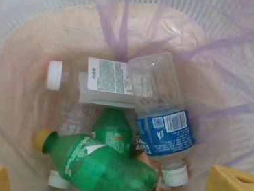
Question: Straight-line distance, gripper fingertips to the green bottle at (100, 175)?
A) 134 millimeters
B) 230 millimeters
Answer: B

